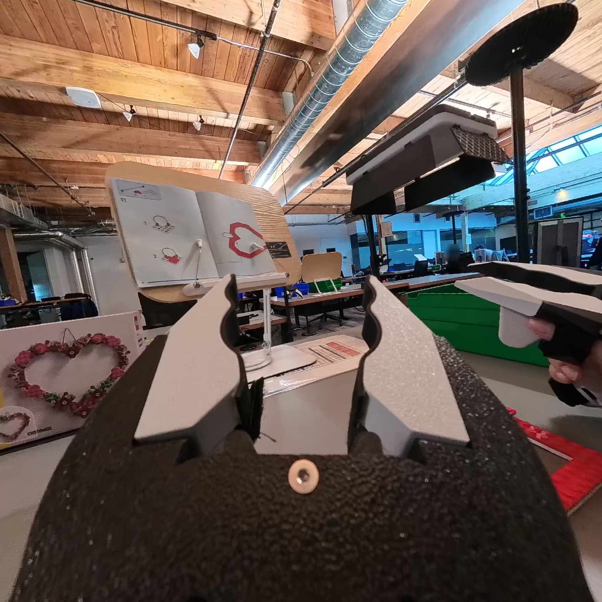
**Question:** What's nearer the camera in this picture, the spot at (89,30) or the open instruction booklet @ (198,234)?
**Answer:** the open instruction booklet @ (198,234)

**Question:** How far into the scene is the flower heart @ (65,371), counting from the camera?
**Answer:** 0.319 meters

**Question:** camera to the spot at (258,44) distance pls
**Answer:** 2.698 meters

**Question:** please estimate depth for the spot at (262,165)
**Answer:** 3.969 meters

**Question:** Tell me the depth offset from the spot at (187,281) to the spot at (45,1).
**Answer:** 1.690 meters

